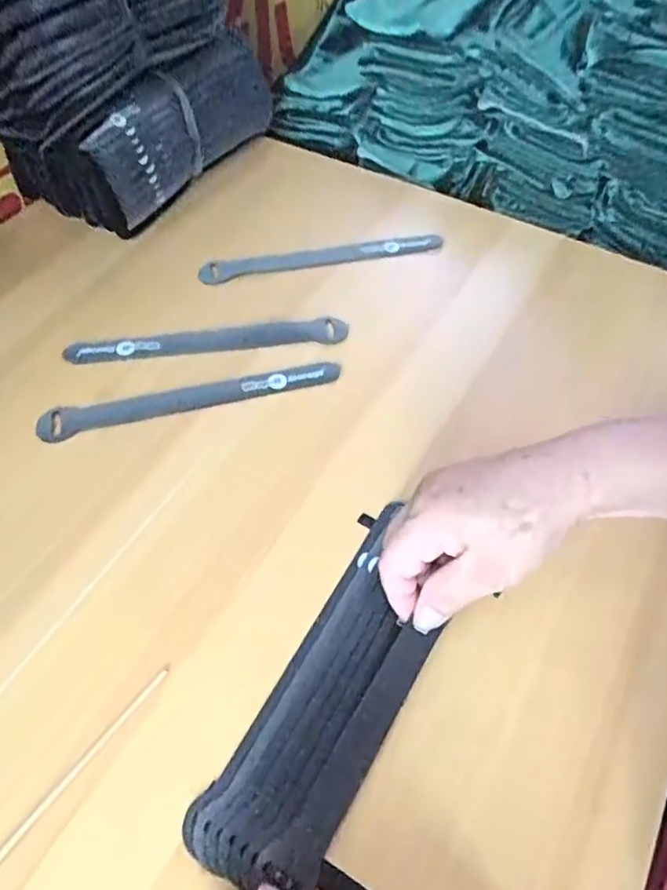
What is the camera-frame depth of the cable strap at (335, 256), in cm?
49.6
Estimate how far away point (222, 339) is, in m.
0.435
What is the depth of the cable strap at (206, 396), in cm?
40.8
